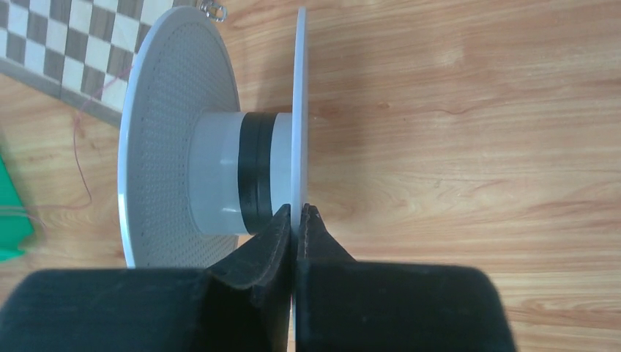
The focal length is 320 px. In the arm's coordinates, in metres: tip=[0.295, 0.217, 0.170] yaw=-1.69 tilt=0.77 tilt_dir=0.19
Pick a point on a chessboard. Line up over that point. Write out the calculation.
Chessboard: pixel (69, 39)
Going straight down, the gripper lands at: (350, 168)
Error right in the image: about -0.298 m
Error up in the image: about 0.135 m
Image right, in the arm's axes = (cos(yaw), sin(yaw)) = (cos(-1.69), sin(-1.69)) = (-0.119, -0.993)
Image up, in the arm's axes = (-sin(yaw), cos(yaw)) = (0.993, -0.119)
Move = error right * image right + error up * image up = -0.298 * (-0.119, -0.993) + 0.135 * (0.993, -0.119) = (0.170, 0.280) m
Goal = tip + move = (0.295, 0.217) + (0.170, 0.280) = (0.465, 0.497) m
Length of the move = sqrt(0.170^2 + 0.280^2) = 0.328 m
Lined up to begin with (within 0.02 m)? 0.328 >= 0.02, so no
